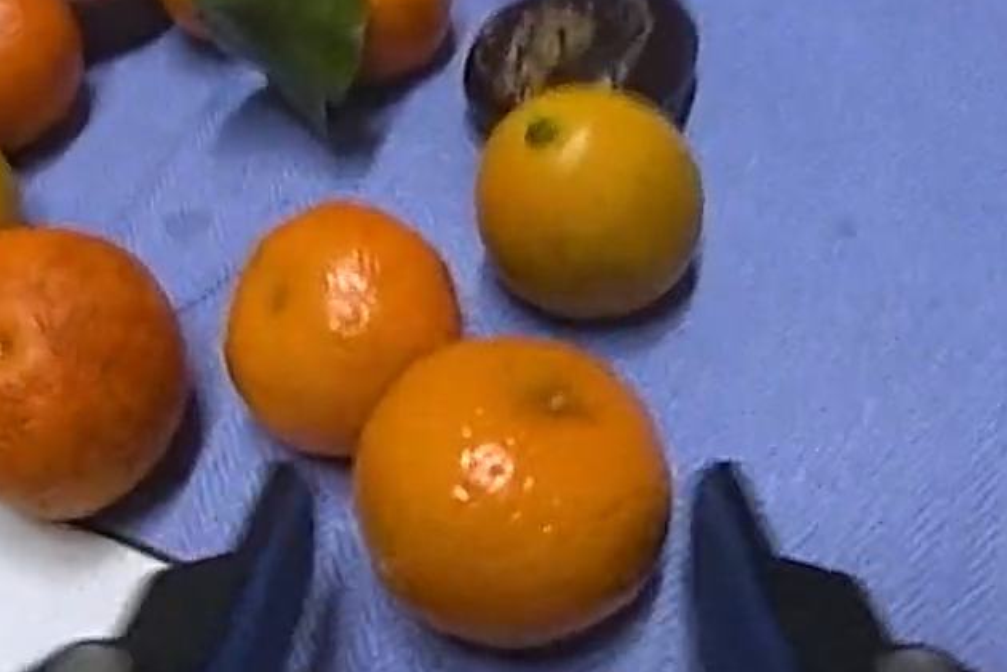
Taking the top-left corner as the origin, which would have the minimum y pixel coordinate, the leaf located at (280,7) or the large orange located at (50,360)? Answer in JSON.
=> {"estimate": "the leaf"}
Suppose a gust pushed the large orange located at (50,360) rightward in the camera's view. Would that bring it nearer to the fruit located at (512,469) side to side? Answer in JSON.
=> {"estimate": "yes"}
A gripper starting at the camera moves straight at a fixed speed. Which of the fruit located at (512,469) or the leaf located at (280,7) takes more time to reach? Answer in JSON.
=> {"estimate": "the leaf"}
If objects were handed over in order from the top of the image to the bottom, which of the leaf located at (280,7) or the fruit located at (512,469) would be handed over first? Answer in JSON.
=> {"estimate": "the leaf"}
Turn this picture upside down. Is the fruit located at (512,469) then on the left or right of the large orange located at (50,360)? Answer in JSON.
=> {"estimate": "left"}
